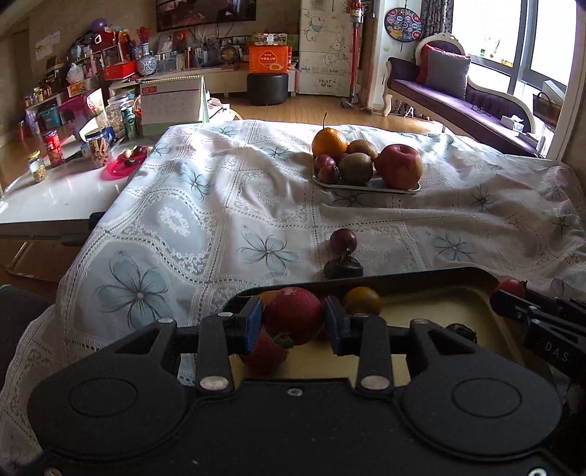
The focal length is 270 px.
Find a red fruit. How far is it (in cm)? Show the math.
Pixel: (292, 318)
Endpoints: (273, 338), (314, 295)
Span in pixels = √((314 − 273)² + (338 − 295)²) = 59 px
True span ≈ 3.2 cm
Depth = focal length × true span / span in pixels = 270 × 3.2 / 59 = 14.6 cm
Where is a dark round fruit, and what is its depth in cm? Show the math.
Pixel: (342, 240)
Endpoints: (328, 243), (356, 239)
Span in pixels = √((356 − 328)² + (243 − 239)²) = 28 px
True span ≈ 3.7 cm
Depth = focal length × true span / span in pixels = 270 × 3.7 / 28 = 35.7 cm
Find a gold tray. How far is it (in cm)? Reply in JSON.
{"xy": [442, 296], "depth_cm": 28.3}
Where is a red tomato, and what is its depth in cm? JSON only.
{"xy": [513, 286], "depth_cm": 18.3}
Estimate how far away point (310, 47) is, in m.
2.342
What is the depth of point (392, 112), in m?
2.357
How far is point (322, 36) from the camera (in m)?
2.258
